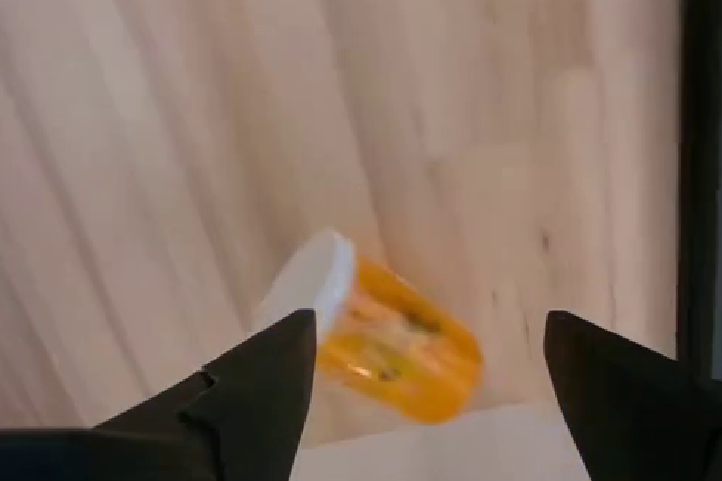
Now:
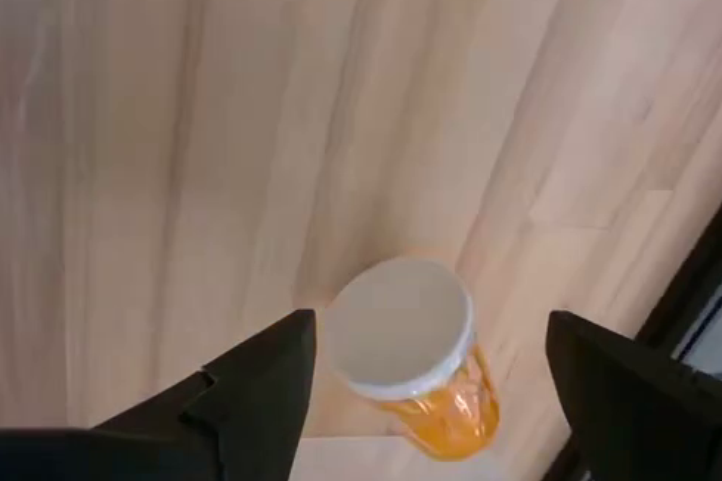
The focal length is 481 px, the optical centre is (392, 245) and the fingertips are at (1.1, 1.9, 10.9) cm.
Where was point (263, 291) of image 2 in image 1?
[199, 300]
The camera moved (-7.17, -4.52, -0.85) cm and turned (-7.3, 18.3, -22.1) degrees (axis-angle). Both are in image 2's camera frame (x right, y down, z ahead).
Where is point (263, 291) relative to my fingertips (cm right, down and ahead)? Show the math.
Match in image 1: (199, 300)
Lens distortion: small
Without the rotation = (199, 300) rotated by (7.3, -18.3, 22.1) degrees = (-7, 117)
Shift in x = -7 − 263 = -270 px
Pixels from centre = -7 − 392 = -399 px
Depth = (focal length × move right − pixels from centre × move ahead) ÷ shift = (481 × (-7.17) − (-399) × (-0.85)) ÷ (-270) = (-3448.77 − 339.15) ÷ (-270) = -3787.92 ÷ (-270) = 14.0 cm
Right of the camera = (x − centre x) × depth ÷ focal length = (263 − 392) × 14.0 ÷ 481 = -3.8 cm
Down from the camera = (y − centre y) × depth ÷ focal length = (291 − 245) × 14.0 ÷ 481 = 1.3 cm
Offset = (right, down, depth) − fingertips = (-3.8, 1.3, 14.0) − (1.1, 1.9, 10.9) = (-4.9, -0.6, 3.1) cm
Between the fingers? no
